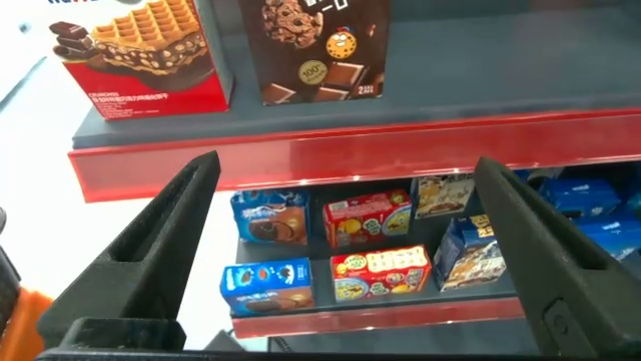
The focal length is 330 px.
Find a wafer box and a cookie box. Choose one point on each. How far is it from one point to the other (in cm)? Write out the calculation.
Wafer box: pixel (135, 50), depth ≈ 18.4 cm
Cookie box: pixel (315, 45), depth ≈ 19.1 cm
Gap in the image plane ≈ 10.3 cm
Depth gap = 19.1 − 18.4 = 0.7 cm
Straight-line distance = √(gap in the image plane² + depth gap²) = √(10.3² + 0.7²) = 10.3 cm
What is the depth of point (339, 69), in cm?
20.4
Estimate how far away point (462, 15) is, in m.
0.312
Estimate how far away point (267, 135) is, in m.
0.209
